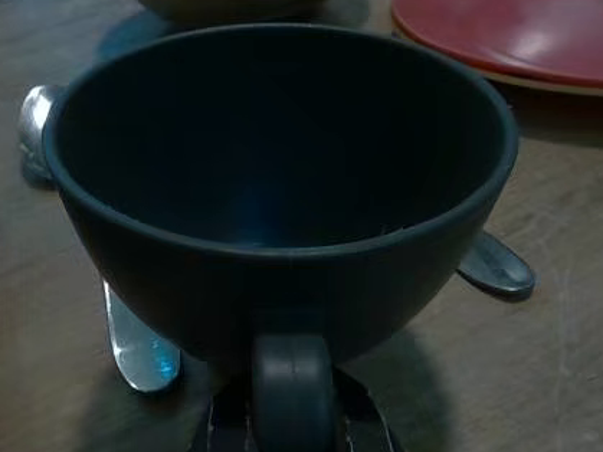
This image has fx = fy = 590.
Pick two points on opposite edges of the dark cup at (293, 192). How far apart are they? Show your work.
Physical size ≈ 7.1 cm
Opposite edges: (64, 199), (501, 186)
Size in pixels = √((501 - 64)² + (199 - 186)²) = 437 px
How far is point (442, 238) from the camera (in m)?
0.090
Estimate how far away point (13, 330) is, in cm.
19.7
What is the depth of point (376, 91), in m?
0.142
